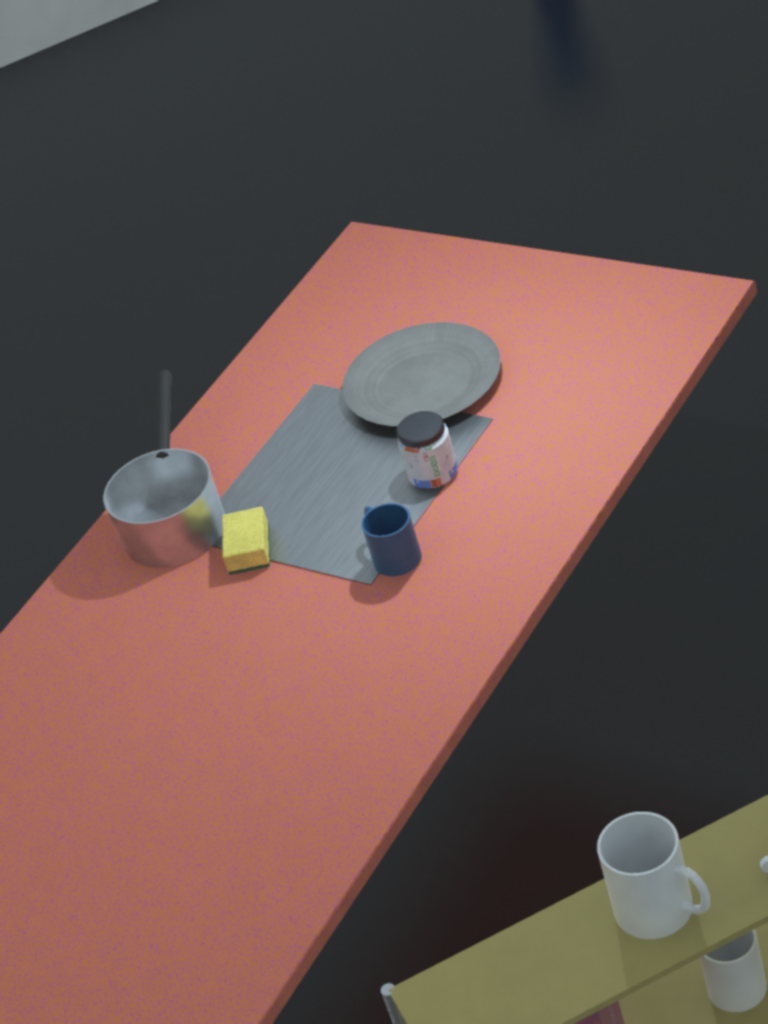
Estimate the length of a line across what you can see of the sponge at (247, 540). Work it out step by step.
Real size ≈ 6.9 cm
Edge pixels: (222, 545), (268, 536)
Size in pixels = sqrt((268 - 222)^2 + (545 - 536)^2) = 47 px
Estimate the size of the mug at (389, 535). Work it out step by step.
Real size ≈ 10.7 cm
Edge pixels: (381, 505), (401, 574)
Size in pixels = sqrt((401 - 381)^2 + (574 - 505)^2) = 72 px
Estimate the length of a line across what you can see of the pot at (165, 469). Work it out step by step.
Real size ≈ 16.0 cm
Edge pixels: (104, 494), (200, 455)
Size in pixels = sqrt((200 - 104)^2 + (494 - 455)^2) = 104 px
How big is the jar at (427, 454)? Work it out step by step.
Real size ≈ 11.7 cm
Edge pixels: (416, 412), (436, 486)
Size in pixels = sqrt((436 - 416)^2 + (486 - 412)^2) = 77 px
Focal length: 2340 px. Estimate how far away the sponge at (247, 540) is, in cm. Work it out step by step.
Distance = focal length * real size / size in pixels = 2340 * 6.9 / 47 = 343.5 cm
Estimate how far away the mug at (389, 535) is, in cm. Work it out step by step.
Distance = focal length * real size / size in pixels = 2340 * 10.7 / 72 = 347.8 cm
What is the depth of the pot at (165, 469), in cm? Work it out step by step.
Distance = focal length * real size / size in pixels = 2340 * 16.0 / 104 = 360.0 cm
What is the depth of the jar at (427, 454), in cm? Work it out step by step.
Distance = focal length * real size / size in pixels = 2340 * 11.7 / 77 = 355.6 cm
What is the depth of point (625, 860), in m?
2.64
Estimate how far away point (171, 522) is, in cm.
351.8
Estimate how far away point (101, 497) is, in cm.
496.4
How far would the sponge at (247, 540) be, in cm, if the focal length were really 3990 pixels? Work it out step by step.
Distance = focal length * real size / size in pixels = 3990 * 6.9 / 47 = 585.8 cm
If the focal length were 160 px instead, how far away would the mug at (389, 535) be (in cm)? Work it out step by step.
Distance = focal length * real size / size in pixels = 160 * 10.7 / 72 = 23.8 cm
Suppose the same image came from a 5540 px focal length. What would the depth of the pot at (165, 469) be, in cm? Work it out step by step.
Distance = focal length * real size / size in pixels = 5540 * 16.0 / 104 = 852.3 cm
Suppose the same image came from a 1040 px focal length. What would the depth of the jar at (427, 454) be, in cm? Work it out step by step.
Distance = focal length * real size / size in pixels = 1040 * 11.7 / 77 = 158.0 cm
